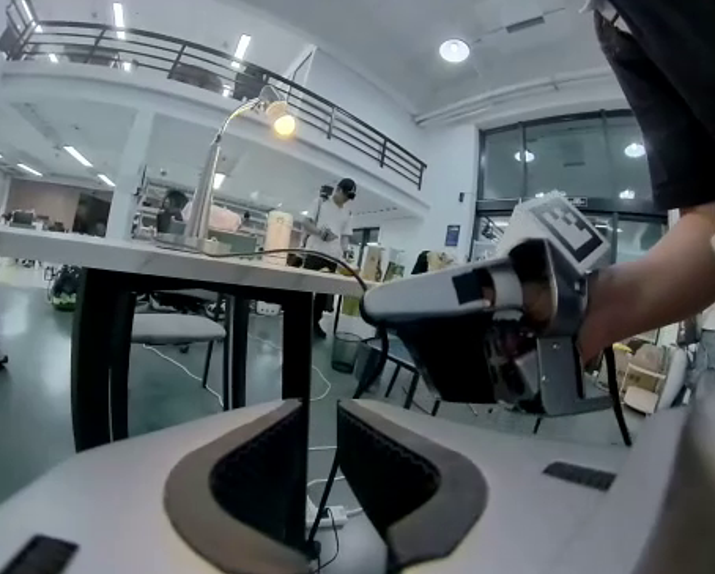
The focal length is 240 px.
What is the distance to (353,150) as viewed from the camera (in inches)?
153.03

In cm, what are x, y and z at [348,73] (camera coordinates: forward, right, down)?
(364.1, -3.3, -405.5)

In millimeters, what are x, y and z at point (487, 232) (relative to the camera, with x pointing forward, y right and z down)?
(4364, 2526, -1037)

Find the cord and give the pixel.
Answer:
[323,256]

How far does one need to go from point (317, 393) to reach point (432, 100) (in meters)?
6.187

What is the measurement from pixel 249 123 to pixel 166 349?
112.94 inches

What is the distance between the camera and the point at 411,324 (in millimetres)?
161

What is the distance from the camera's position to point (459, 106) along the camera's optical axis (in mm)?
4039

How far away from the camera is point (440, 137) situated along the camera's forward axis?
188.74 inches

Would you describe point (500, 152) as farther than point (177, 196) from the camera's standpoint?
Yes

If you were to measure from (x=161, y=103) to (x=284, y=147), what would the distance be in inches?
66.55

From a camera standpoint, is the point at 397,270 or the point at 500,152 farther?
the point at 500,152

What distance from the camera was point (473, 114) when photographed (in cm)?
410.1

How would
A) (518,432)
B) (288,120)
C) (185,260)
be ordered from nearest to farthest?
(185,260) < (288,120) < (518,432)

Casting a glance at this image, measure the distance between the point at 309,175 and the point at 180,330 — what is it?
363.4 centimetres

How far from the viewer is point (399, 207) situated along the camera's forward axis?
4697 millimetres

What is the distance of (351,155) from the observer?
3.569 metres

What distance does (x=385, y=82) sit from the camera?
4.063m
